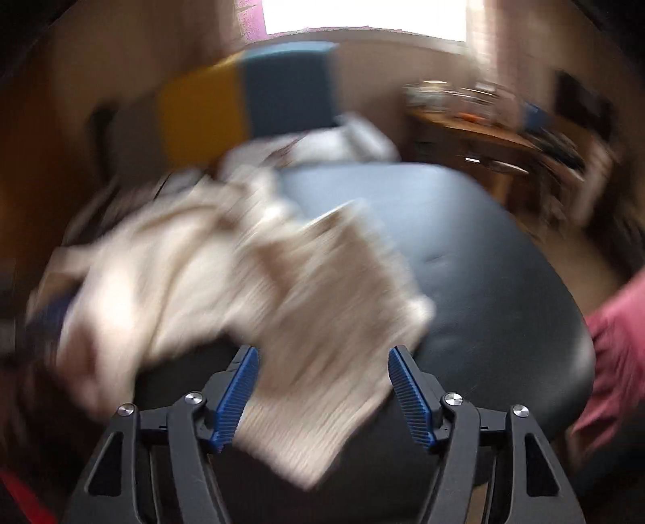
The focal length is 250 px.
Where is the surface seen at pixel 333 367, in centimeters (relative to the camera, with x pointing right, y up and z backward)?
(1.0, -6.3, -18.9)

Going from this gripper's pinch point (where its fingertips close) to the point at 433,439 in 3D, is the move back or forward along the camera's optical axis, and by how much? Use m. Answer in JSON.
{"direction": "back", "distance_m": 0.067}

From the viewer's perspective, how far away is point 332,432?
0.532 feet

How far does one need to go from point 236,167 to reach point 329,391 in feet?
2.505

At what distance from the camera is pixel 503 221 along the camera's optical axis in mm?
316

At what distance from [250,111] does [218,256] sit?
82.2 centimetres

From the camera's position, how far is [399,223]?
31.5 cm

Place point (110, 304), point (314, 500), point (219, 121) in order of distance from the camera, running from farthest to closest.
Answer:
point (219, 121) → point (110, 304) → point (314, 500)

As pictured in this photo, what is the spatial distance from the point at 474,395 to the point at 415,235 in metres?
0.202

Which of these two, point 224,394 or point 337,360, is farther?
point 337,360

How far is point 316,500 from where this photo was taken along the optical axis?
0.429 feet

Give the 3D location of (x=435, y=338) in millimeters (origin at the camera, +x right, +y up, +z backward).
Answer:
(102, -47, -208)

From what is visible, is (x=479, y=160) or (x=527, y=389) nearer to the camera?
(x=527, y=389)

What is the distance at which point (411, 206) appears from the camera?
34.1cm

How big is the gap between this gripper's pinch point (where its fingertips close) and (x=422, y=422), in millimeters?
67

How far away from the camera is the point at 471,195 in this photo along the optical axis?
14.46 inches

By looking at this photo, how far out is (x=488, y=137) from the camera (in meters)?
0.657

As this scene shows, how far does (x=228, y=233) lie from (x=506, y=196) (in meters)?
1.164

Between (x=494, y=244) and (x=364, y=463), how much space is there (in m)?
0.305

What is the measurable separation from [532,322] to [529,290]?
49 millimetres

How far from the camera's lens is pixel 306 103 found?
2.559ft

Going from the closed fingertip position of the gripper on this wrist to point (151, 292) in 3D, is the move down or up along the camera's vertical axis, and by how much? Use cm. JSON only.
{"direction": "up", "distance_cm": 3.0}

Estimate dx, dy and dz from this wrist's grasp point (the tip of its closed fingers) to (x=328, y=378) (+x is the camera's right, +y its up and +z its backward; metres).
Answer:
(0.005, -0.035, -0.057)

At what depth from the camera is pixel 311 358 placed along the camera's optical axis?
19.2 cm

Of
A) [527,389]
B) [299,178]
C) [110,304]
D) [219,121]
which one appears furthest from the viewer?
[219,121]

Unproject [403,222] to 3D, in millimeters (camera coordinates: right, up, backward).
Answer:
(110, 85, -317)

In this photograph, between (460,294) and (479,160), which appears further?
(479,160)
